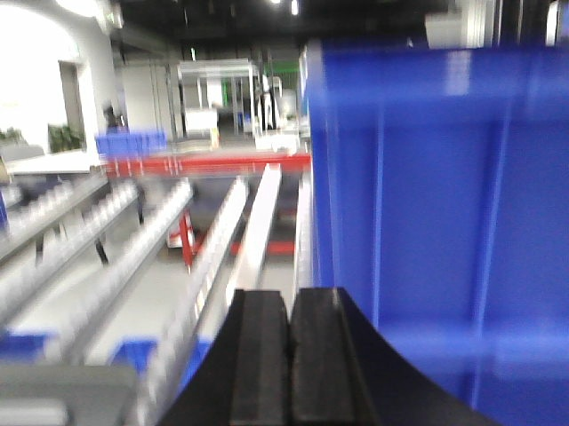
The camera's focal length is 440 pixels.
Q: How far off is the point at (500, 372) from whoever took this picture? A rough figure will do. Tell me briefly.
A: It's 28 centimeters away.
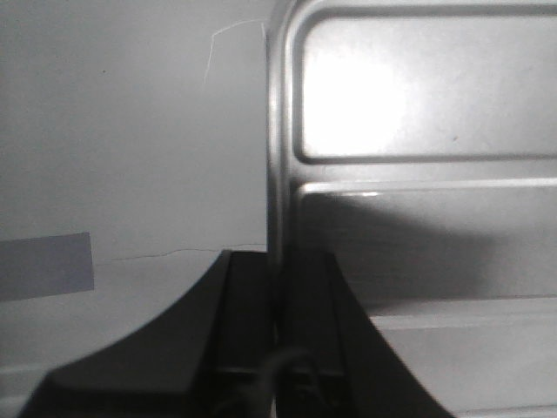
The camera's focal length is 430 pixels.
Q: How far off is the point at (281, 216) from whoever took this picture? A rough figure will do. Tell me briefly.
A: It's 12 centimeters away.
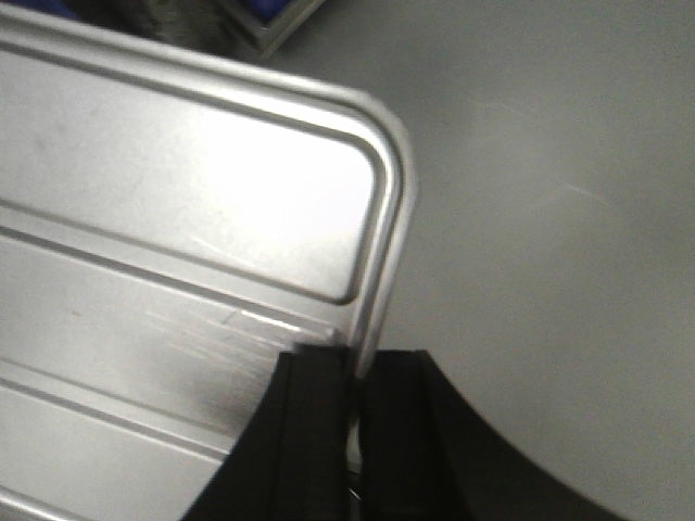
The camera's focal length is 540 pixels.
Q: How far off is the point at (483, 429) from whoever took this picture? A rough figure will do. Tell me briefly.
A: It's 8 centimeters away.
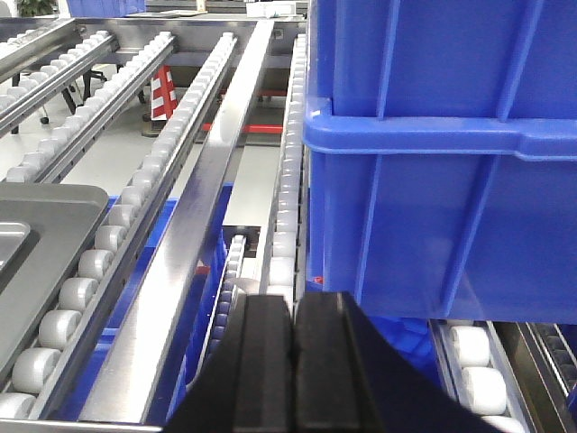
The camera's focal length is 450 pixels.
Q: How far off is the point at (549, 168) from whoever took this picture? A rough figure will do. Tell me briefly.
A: It's 25 centimeters away.
